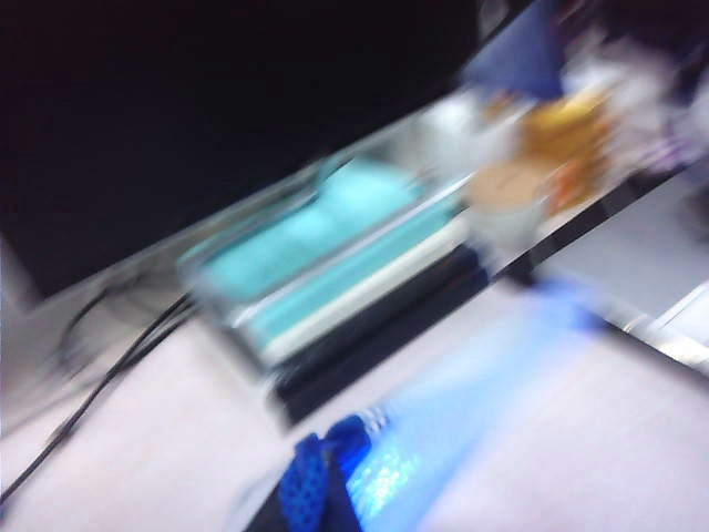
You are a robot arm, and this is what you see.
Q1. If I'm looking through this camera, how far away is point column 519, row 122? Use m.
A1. 0.646 meters

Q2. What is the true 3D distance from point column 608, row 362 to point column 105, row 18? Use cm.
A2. 49.6 centimeters

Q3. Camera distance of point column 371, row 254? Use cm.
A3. 51.5 centimeters

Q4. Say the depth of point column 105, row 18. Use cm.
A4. 34.1 centimeters

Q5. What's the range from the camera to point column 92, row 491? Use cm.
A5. 45.6 centimeters

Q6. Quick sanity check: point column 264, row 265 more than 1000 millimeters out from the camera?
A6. no

